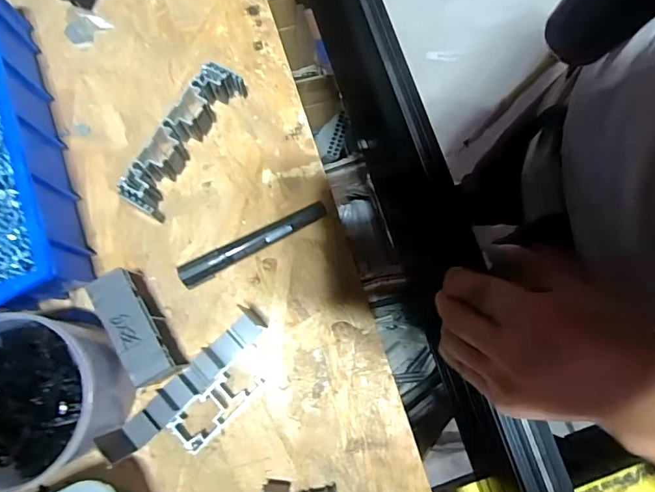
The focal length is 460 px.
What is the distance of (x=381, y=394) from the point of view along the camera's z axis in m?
0.390

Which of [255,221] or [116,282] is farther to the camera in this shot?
[255,221]

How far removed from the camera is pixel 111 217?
16.87 inches

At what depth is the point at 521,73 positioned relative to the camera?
156.8cm

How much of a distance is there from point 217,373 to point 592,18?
13.80 inches

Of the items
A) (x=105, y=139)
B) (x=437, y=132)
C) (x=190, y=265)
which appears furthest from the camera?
(x=437, y=132)

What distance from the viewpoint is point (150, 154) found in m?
0.408

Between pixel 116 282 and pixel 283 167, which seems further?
pixel 283 167

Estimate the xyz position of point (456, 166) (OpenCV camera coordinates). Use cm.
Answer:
(40.0, -24.5, 139.9)

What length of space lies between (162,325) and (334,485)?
19.8 cm

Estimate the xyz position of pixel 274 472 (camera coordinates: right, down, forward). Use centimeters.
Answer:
(-4.3, 18.7, 38.0)

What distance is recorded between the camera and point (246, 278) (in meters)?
0.413

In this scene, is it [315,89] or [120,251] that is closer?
[120,251]

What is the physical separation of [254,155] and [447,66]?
131.4 centimetres

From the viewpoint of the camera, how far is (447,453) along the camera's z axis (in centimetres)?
99.3

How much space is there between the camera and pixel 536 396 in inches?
10.23

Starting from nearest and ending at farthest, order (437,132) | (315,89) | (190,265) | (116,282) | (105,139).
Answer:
(116,282), (190,265), (105,139), (315,89), (437,132)

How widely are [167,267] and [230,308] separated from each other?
6.8cm

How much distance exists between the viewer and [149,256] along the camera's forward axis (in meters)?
0.417

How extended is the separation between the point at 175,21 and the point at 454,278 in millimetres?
388

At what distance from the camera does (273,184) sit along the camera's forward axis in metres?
0.431

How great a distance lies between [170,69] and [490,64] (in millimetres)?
1381

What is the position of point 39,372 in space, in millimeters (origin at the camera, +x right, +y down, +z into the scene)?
(-212, 93, 344)
